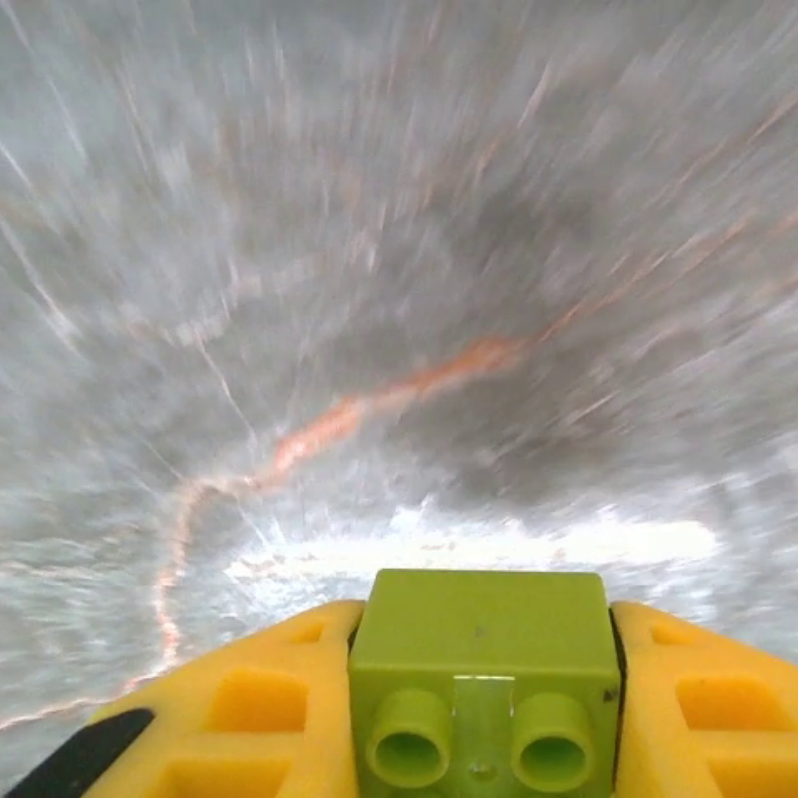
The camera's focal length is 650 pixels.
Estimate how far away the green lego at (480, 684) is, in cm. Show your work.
Physical size ≈ 3.0 cm
Opposite edges: (349, 684), (620, 684)
Apparent size = 620 - 349 = 271 px
Distance from the camera = focal length · physical size / apparent size = 650 · 3.0 / 271 = 7.2 cm
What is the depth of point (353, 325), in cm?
12.6
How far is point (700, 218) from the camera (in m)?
0.120
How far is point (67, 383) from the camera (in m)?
0.131
